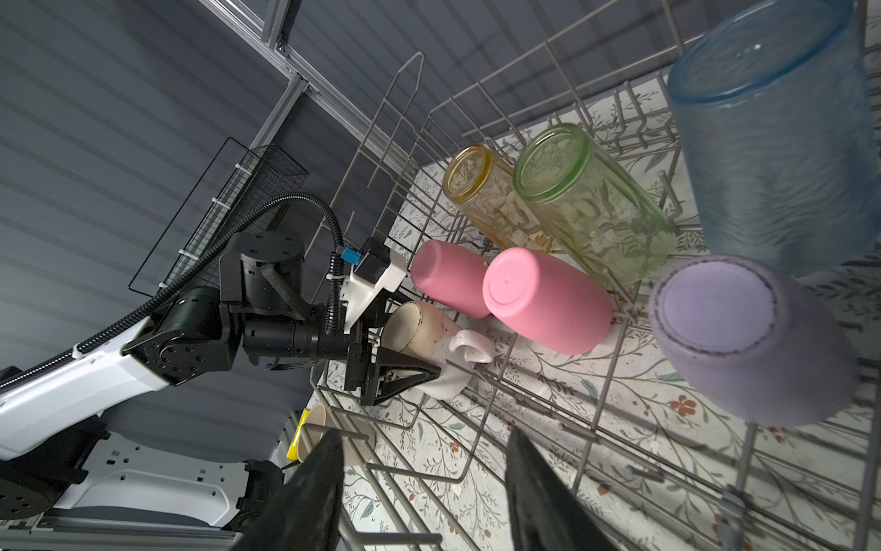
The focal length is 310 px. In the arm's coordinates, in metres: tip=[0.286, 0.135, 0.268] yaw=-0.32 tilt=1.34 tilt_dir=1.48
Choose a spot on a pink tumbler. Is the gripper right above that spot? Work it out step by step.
Pink tumbler: pixel (539, 295)
Where the gripper would land: (670, 529)
Offset right in the picture ≈ 0.008 m, ignoring height (the point only appears left of the landing spot because of the viewpoint)
Offset up in the picture ≈ 0.123 m
Picture right, in the arm's axes = (cos(yaw), sin(yaw)) = (cos(-0.32), sin(-0.32)) = (0.949, -0.315)
Picture up, in the arm's axes = (-sin(yaw), cos(yaw)) = (0.315, 0.949)
Move = offset right · picture right + offset up · picture up = 0.008 · (0.949, -0.315) + 0.123 · (0.315, 0.949) = (0.046, 0.114) m
Goal = tip + move = (0.286, 0.135) + (0.046, 0.114) = (0.332, 0.249) m
Length of the move = √(0.046² + 0.114²) = 0.123 m
Lined up (within 0.02 m)? 0.123 ≥ 0.02, so no
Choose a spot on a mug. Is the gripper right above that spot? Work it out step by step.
Mug: pixel (420, 334)
Where the gripper would land: (670, 529)
Offset right in the picture ≈ -0.127 m
Offset up in the picture ≈ 0.156 m
Picture right, in the arm's axes = (cos(yaw), sin(yaw)) = (cos(-0.32), sin(-0.32)) = (0.949, -0.315)
Picture up, in the arm's axes = (-sin(yaw), cos(yaw)) = (0.315, 0.949)
Move = offset right · picture right + offset up · picture up = -0.127 · (0.949, -0.315) + 0.156 · (0.315, 0.949) = (-0.071, 0.188) m
Goal = tip + move = (0.286, 0.135) + (-0.071, 0.188) = (0.215, 0.323) m
Length of the move = √((-0.071)² + 0.188²) = 0.201 m
Lined up (within 0.02 m)? 0.201 ≥ 0.02, so no
